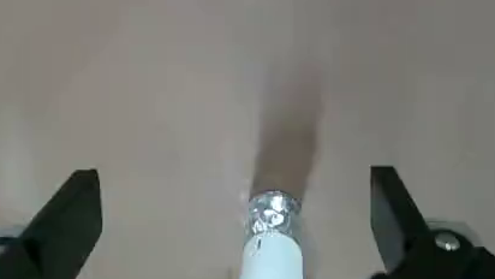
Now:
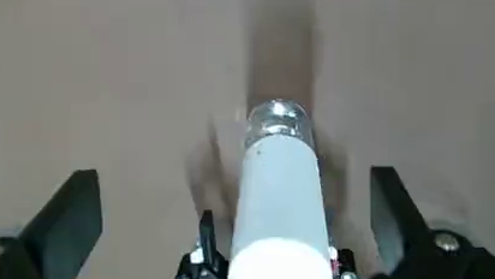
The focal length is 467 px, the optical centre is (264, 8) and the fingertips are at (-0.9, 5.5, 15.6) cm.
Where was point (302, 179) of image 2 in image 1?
out of view
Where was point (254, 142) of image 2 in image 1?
[254, 234]
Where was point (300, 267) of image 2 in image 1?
out of view
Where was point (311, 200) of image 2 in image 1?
out of view
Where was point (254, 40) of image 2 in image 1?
[262, 126]
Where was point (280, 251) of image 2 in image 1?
out of view
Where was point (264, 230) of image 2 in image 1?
out of view
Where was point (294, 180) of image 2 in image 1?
out of view
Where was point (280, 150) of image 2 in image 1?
[274, 250]
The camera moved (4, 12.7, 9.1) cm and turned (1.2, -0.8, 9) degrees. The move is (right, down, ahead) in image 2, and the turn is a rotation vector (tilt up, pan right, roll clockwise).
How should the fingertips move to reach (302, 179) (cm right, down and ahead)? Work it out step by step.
In image 1: out of view, so can't triangulate
Depth ≈ 30.4 cm
Right of the camera = (x - centre x) × depth / focal length = (302 - 264) × 30.4 / 467 = 2.5 cm
Down from the camera = (y - centre y) × depth / focal length = (179 - 8) × 30.4 / 467 = 11.1 cm
Offset = (right, down, depth) - fingertips = (2.5, 11.1, 30.4) - (-0.9, 5.5, 15.6) = (3.4, 5.6, 14.8) cm
Between the fingers? no
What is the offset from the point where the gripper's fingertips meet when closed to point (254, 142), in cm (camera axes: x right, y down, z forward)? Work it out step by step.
In image 1: (254, 234)
Lens distortion: small
With the camera's turn undone = (254, 234) rotated by (-1.2, 0.8, -9) degrees = (297, 244)
Shift in y = 244 - 142 = 102 px
Pixels from centre = 244 - 8 = 236 px
Depth = (focal length × move down - pixels from centre × move ahead) / shift = (467 × 12.7 - 236 × 9.1) / 102 = (5930.9 - 2147.6) / 102 = 3783.3 / 102 = 37.1 cm
Right of the camera = (x - centre x) × depth / focal length = (254 - 264) × 37.1 / 467 = -0.8 cm
Down from the camera = (y - centre y) × depth / focal length = (142 - 8) × 37.1 / 467 = 10.6 cm
Offset = (right, down, depth) - fingertips = (-0.8, 10.6, 37.1) - (-0.9, 5.5, 15.6) = (0.1, 5.1, 21.5) cm
Between the fingers? no
